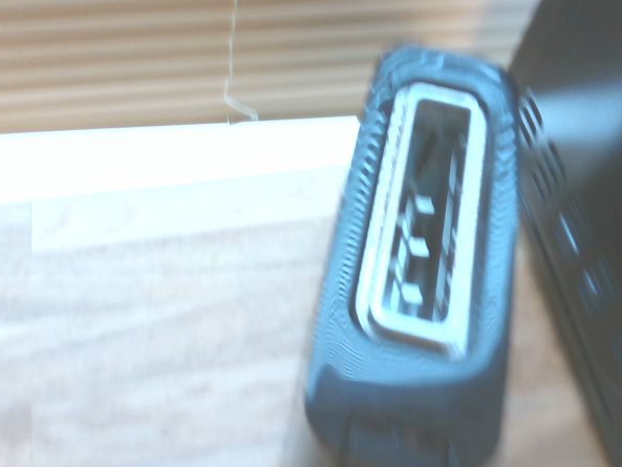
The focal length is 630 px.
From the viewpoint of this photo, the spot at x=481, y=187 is 30.3 cm away.
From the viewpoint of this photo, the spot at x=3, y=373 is 39.1 cm away.
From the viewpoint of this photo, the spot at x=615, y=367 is 36.8 cm away.
